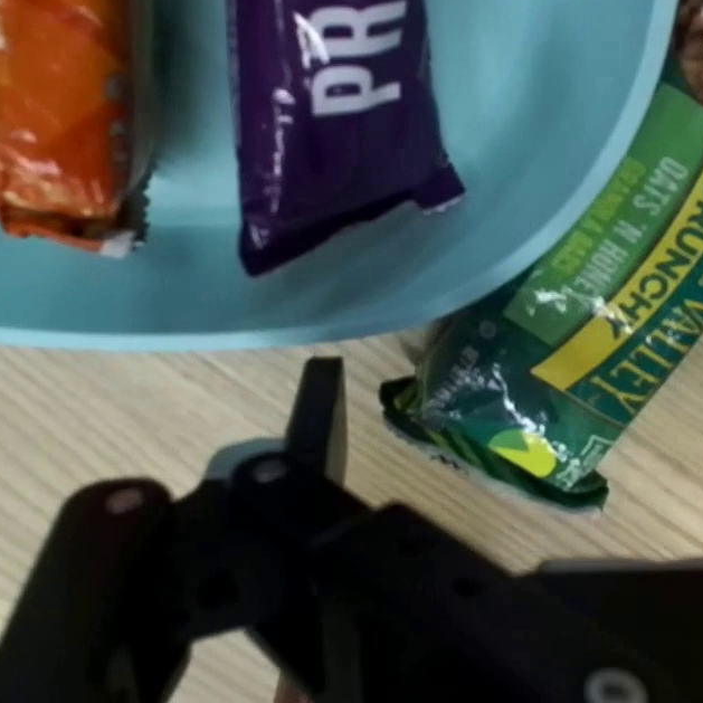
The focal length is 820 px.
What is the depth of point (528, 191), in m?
0.152
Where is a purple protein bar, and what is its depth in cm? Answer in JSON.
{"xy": [342, 157], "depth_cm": 13.6}
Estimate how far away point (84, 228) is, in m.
0.134
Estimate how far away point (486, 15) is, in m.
0.158
